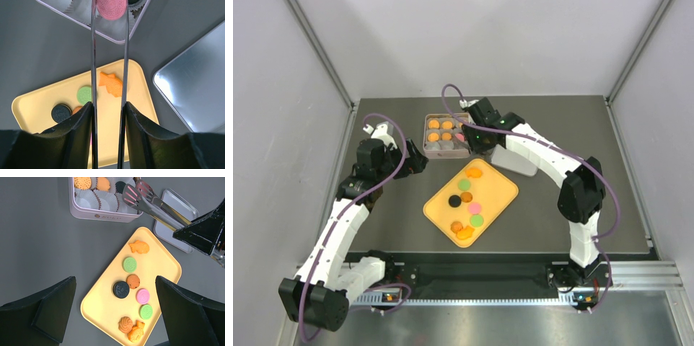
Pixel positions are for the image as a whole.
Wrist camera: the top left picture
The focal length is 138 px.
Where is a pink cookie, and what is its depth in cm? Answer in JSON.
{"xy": [112, 7], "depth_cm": 15.1}
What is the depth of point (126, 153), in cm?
32.2
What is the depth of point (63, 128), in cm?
7.7
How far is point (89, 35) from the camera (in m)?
0.273
